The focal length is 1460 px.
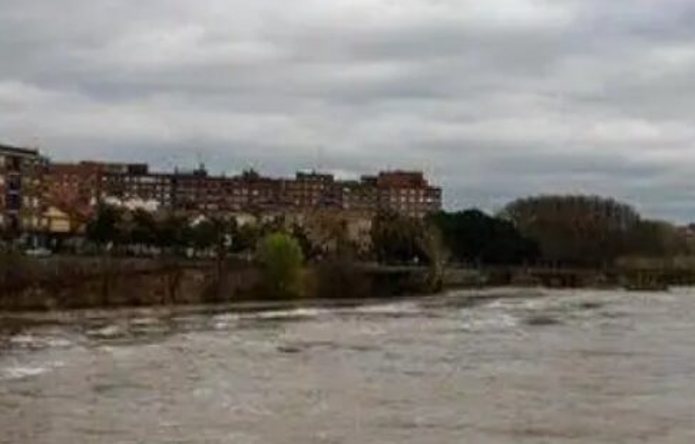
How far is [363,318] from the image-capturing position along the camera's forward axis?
74.5 meters

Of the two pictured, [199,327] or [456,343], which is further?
[199,327]

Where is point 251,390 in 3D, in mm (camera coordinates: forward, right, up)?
(32719, -2160, -3790)

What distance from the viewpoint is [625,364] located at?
41923mm

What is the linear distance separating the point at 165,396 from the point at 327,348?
696 inches

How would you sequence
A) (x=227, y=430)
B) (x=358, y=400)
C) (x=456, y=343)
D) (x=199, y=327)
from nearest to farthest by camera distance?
(x=227, y=430) → (x=358, y=400) → (x=456, y=343) → (x=199, y=327)

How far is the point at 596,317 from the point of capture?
78.5m

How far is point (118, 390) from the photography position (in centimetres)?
3220

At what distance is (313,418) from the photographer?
1056 inches

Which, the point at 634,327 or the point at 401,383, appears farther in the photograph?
the point at 634,327

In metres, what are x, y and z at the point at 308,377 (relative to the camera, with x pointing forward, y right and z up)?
(36.40, -0.97, -3.89)

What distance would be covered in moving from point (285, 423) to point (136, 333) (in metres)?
32.4

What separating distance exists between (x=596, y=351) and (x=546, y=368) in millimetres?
8451

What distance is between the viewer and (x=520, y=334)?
193ft

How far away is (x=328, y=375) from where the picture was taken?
3693cm

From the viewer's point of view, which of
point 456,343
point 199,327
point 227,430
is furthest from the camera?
point 199,327

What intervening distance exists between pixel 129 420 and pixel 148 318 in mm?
45525

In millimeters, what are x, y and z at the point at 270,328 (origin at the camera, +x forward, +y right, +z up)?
(62437, -3318, -4580)

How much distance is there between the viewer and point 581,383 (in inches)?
1378

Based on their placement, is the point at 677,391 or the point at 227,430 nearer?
the point at 227,430

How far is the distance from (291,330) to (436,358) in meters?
18.4

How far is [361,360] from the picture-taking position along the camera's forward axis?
4316 centimetres

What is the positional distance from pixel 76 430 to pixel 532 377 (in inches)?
596
